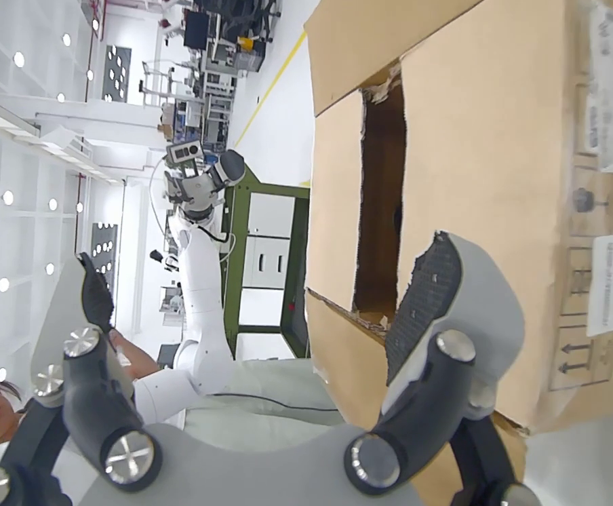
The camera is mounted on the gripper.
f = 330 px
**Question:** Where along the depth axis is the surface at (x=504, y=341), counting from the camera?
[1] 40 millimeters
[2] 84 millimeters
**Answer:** [2]

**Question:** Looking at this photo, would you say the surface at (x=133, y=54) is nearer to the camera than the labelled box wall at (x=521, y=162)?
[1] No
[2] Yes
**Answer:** [1]

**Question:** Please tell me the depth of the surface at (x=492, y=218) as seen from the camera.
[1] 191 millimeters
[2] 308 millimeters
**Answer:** [1]

